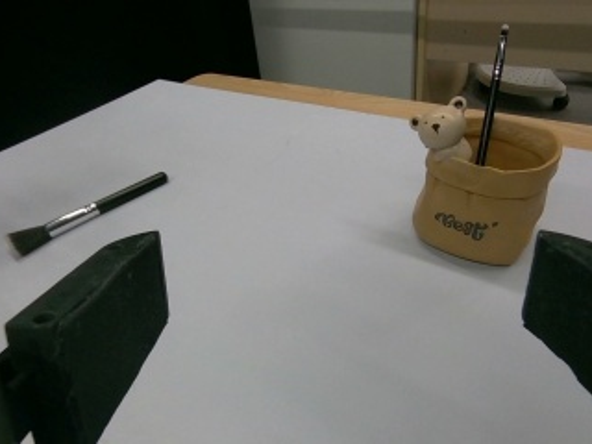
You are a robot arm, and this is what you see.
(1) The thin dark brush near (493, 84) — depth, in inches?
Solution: 10.4 inches.
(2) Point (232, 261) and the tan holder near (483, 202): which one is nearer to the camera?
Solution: The tan holder near (483, 202).
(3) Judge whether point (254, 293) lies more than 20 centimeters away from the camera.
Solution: Yes.
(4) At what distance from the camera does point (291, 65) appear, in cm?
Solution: 173.9 centimeters.
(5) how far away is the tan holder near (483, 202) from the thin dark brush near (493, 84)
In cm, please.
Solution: 8.7 centimeters.
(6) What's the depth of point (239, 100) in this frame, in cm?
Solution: 56.6 centimeters.
